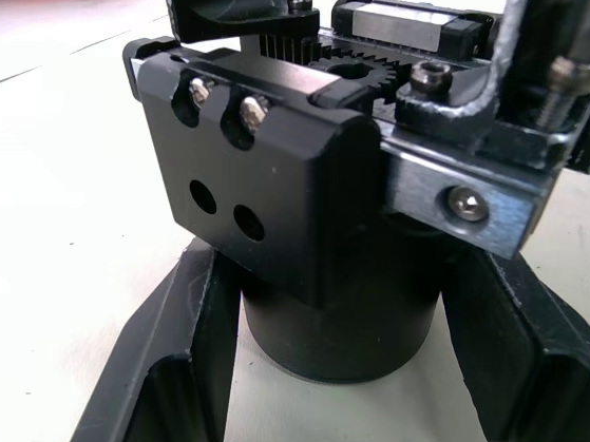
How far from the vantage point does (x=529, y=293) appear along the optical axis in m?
0.063

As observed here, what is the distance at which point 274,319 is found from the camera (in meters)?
0.081

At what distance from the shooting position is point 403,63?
0.229 feet

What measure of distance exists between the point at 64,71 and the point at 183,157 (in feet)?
0.719

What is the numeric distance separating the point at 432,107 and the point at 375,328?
42 millimetres

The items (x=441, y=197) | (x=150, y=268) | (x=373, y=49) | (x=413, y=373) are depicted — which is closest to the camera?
(x=441, y=197)

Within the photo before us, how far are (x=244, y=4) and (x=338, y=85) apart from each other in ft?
0.095

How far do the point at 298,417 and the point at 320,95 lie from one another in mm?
70

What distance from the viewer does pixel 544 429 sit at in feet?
0.202

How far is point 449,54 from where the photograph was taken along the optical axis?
7.1 centimetres

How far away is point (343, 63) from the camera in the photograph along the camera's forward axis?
71mm

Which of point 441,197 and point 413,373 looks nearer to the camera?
point 441,197

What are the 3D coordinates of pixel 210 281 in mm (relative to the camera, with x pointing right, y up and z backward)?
(-14, -10, -69)

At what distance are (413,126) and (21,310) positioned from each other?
0.113 m

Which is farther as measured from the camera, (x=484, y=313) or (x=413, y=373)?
(x=413, y=373)

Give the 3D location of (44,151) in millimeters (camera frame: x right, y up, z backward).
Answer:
(-103, 29, -172)

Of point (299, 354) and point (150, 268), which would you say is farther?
point (150, 268)

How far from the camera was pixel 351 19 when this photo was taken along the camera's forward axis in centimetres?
7.9

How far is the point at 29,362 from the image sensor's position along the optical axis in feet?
0.336

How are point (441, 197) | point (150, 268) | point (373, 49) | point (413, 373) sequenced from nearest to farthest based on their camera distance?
point (441, 197)
point (373, 49)
point (413, 373)
point (150, 268)

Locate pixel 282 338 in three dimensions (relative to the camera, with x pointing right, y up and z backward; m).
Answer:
(-0.002, -0.023, -0.084)

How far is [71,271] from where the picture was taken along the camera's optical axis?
12.3 cm

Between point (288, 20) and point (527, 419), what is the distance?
77 mm
